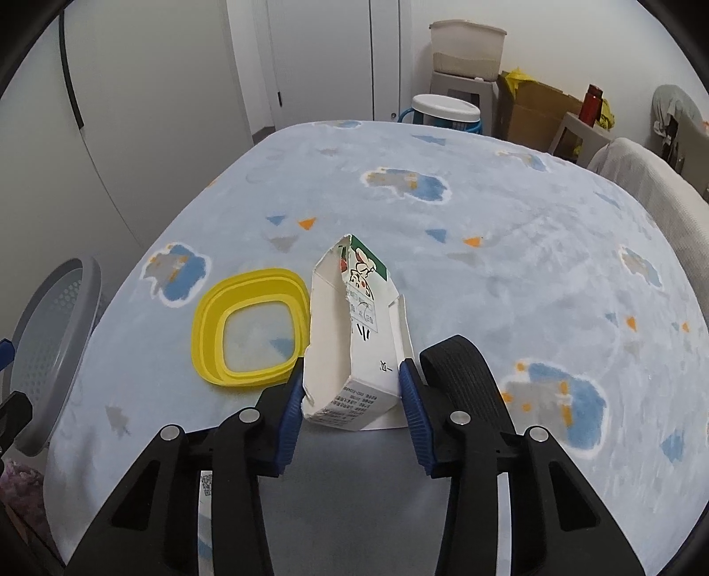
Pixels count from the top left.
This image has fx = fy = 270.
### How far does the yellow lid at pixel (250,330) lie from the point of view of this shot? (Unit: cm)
15.6

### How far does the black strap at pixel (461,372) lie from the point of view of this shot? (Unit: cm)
9.8

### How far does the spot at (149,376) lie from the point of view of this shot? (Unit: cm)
13.6

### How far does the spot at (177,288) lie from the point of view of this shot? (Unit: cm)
18.1

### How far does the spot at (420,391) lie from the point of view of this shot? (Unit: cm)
9.3

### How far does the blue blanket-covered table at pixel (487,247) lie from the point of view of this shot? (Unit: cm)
19.0

